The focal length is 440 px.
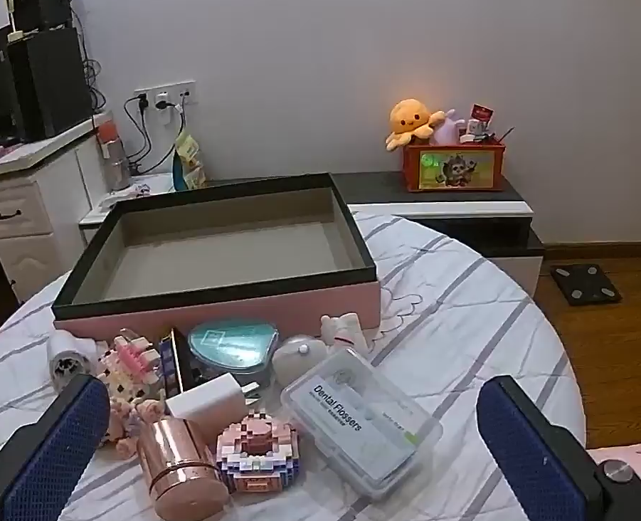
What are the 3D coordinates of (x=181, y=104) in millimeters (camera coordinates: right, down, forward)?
(-507, -573, 1485)

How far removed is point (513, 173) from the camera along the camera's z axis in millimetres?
1564

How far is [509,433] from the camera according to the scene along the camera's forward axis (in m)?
0.089

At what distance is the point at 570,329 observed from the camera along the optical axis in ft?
4.397

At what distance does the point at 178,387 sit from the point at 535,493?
266 mm

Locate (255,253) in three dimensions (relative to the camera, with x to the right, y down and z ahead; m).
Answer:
(-0.073, -0.008, 0.492)

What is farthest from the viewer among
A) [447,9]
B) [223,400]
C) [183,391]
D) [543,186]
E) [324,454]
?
[543,186]

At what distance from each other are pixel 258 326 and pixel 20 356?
9.68 inches

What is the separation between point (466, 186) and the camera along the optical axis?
1.376 meters

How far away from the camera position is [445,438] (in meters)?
0.265

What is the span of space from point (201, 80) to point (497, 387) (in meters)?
1.579

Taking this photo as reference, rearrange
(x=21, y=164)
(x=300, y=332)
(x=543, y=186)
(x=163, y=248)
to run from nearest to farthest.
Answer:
(x=300, y=332), (x=163, y=248), (x=21, y=164), (x=543, y=186)

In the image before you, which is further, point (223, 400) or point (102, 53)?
point (102, 53)

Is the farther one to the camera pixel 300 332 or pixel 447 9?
pixel 447 9

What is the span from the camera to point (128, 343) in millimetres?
291

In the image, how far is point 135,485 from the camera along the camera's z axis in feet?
0.789

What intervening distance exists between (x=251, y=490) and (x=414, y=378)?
145 mm

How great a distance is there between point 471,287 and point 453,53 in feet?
4.106

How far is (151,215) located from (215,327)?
0.262 meters

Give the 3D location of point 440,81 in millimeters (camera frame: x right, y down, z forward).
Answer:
(431, -625, 1417)

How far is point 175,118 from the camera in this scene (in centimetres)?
150.4

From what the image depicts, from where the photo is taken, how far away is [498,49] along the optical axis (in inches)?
52.63

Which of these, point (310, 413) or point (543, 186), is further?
point (543, 186)
